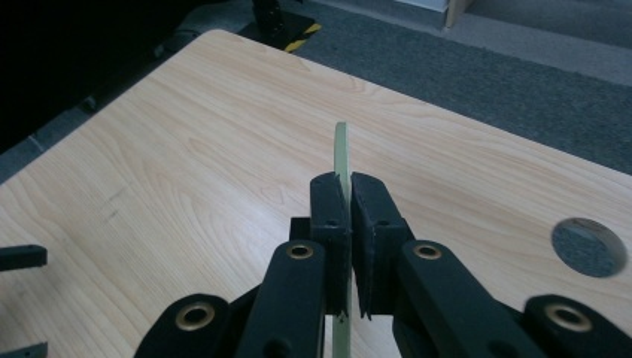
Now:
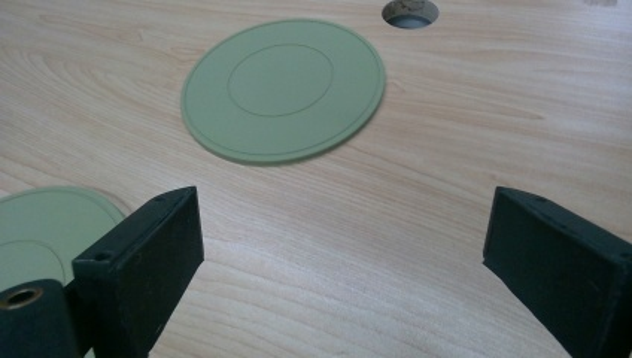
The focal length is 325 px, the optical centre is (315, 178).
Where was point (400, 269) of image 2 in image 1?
out of view
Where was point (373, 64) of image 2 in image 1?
hidden
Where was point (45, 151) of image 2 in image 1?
hidden
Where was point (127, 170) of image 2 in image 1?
out of view
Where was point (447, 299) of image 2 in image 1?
out of view
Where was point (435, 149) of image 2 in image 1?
out of view
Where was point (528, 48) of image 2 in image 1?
out of view
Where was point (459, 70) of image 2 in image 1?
out of view
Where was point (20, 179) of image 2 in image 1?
out of view
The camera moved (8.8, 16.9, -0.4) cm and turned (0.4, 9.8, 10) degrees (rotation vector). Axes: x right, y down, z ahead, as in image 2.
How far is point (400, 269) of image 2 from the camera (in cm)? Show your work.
In image 1: out of view, so can't triangulate
Estimated depth: about 17.1 cm
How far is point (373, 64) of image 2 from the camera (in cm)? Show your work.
In image 1: hidden, so can't triangulate
Estimated depth: about 25.1 cm
